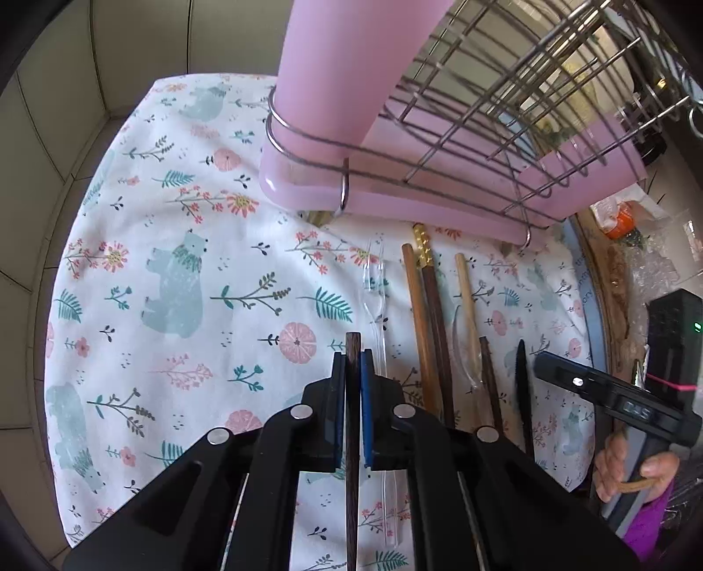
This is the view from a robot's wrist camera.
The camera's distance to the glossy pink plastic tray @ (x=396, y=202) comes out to 6.4 inches.
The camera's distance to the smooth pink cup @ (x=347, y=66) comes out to 3.2 inches.
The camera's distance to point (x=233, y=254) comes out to 5.8 inches.
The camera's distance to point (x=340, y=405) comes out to 3.4 inches.
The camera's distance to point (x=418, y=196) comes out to 6.6 inches.
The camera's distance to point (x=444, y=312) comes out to 7.2 inches.
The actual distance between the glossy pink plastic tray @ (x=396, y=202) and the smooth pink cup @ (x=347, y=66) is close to 3.7 inches.
